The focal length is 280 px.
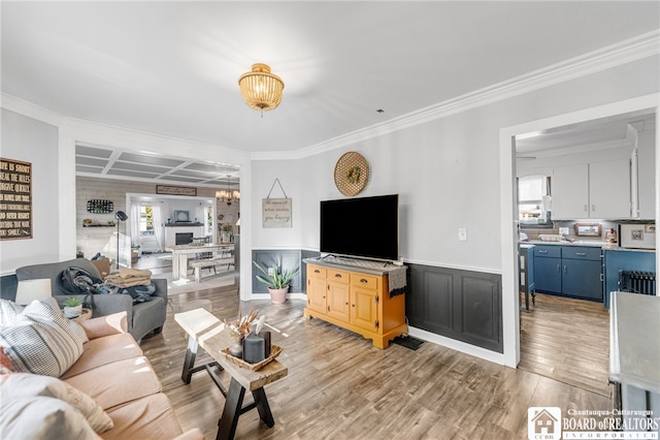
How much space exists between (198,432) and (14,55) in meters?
2.92

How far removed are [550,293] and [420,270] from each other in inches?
126

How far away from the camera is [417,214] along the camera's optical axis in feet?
10.9

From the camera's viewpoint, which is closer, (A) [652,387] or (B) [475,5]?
(A) [652,387]

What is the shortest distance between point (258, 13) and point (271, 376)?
2152mm

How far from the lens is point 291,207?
16.3ft

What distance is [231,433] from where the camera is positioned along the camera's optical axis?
5.64ft

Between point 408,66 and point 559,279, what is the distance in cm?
457

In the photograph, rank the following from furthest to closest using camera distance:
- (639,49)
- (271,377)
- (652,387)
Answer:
(639,49) > (271,377) > (652,387)

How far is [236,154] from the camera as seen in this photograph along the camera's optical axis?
15.8ft

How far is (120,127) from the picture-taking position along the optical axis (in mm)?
3639

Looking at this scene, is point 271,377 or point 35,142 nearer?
point 271,377

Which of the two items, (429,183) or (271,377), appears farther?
(429,183)

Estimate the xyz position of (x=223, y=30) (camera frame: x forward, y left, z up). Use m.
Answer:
(1.82, 0.69, 1.23)

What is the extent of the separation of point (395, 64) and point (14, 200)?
152 inches

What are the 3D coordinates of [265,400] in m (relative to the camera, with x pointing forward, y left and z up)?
(1.90, 0.44, -1.22)

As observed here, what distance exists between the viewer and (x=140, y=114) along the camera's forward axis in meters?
3.20

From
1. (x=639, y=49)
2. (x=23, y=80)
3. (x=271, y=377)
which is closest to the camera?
(x=271, y=377)

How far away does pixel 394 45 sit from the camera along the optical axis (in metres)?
2.02

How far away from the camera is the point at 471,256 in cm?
288

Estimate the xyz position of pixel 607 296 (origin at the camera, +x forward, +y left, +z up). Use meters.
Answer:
(4.06, -4.04, -1.12)

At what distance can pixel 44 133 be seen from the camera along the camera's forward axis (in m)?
3.10

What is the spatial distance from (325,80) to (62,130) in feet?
10.5
